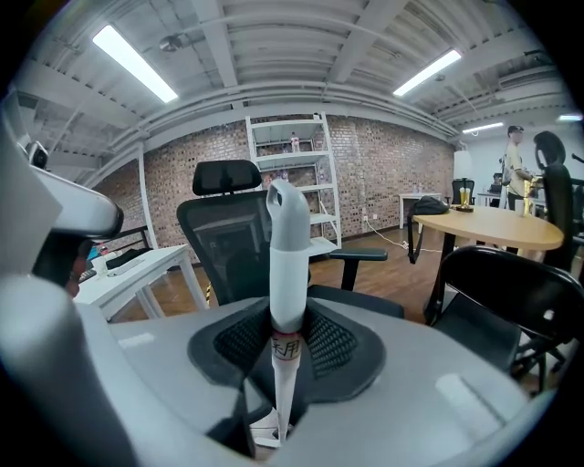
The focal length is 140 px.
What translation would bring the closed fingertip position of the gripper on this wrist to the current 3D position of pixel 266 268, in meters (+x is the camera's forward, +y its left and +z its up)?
(0.465, 0.093, -0.108)

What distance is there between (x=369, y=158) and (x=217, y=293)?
9.750 ft

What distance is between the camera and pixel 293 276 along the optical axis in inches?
3.27

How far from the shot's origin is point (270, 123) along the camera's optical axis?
1.364 meters

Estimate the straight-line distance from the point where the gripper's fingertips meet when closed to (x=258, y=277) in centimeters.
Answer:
47.1

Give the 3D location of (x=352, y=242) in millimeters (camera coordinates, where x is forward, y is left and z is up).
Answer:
(2312, -1101, -198)

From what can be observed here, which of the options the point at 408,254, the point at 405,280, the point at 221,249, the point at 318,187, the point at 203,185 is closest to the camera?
the point at 221,249

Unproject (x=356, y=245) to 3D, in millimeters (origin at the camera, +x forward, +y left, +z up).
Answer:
(2153, -1093, -247)

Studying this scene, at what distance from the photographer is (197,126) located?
1.709 metres

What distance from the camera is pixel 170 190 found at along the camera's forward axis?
6.139ft

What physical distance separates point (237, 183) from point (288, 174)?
1.596 meters

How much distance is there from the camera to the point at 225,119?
1.760 m

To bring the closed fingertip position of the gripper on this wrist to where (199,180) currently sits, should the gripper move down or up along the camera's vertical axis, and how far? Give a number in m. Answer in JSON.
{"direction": "up", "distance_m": 0.282}

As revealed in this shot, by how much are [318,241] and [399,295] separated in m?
1.325

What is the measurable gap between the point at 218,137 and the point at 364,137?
260.9cm

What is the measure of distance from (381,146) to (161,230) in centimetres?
451.5

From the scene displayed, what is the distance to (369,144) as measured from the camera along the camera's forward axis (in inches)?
85.93

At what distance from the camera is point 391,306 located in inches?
15.67

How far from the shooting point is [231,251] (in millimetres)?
517

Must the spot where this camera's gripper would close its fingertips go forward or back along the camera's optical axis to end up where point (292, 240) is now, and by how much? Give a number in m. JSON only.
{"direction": "back", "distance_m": 0.028}

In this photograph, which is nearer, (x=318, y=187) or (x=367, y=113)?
(x=318, y=187)

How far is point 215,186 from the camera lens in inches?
23.74

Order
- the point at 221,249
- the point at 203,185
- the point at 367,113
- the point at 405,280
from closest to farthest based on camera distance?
the point at 221,249 → the point at 203,185 → the point at 405,280 → the point at 367,113

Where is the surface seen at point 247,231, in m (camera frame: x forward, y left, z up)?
(0.585, 0.186, -0.001)

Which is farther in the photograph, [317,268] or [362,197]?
[362,197]

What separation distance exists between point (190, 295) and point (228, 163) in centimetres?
166.3

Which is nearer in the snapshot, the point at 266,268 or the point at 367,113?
the point at 266,268
